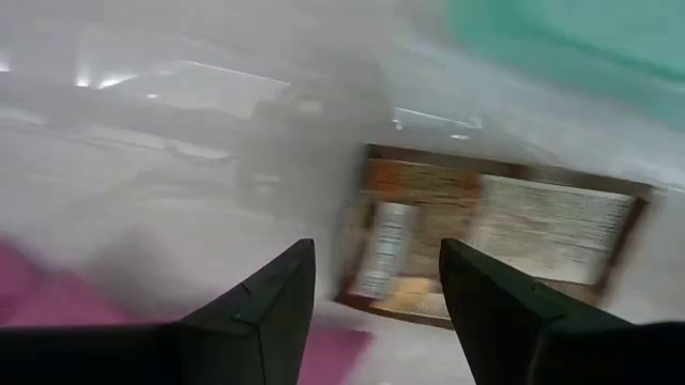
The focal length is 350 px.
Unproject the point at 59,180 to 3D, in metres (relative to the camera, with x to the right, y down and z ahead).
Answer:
(-0.121, -0.006, 0.144)

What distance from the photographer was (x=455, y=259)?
91mm

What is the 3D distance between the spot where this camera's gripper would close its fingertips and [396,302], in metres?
0.033

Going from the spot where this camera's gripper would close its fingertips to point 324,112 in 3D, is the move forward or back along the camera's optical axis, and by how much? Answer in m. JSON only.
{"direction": "forward", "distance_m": 0.027}

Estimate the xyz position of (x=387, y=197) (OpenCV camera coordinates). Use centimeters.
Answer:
(1.3, 0.1, 11.9)

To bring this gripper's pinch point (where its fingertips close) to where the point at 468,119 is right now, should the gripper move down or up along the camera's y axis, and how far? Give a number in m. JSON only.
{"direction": "up", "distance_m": 0.048}

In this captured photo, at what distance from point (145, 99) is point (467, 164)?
0.125 metres

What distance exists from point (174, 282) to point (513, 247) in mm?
145

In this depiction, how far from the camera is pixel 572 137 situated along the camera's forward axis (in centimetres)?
13.9

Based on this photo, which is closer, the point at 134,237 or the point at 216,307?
the point at 216,307

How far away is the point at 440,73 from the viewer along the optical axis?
0.435ft

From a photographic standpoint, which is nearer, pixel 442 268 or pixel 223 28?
pixel 442 268

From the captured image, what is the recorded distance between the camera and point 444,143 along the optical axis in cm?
14.0

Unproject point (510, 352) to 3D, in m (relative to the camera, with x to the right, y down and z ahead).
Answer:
(0.032, 0.031, 0.068)

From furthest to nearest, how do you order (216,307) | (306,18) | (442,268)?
1. (306,18)
2. (442,268)
3. (216,307)

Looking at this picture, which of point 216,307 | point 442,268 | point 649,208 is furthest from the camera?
point 649,208

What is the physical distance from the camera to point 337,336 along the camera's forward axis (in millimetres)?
147

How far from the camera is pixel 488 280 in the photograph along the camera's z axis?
0.075m

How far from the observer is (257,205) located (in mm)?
147

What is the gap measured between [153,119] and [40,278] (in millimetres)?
87

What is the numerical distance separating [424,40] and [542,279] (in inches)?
4.21

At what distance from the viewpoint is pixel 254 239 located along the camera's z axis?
15.2 cm

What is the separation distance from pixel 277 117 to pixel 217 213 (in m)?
0.049

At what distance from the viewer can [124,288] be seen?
158 mm

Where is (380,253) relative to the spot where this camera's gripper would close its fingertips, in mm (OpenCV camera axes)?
(1, 3, 15)

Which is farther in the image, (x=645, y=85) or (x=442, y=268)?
(x=645, y=85)

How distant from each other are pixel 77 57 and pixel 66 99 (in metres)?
0.017
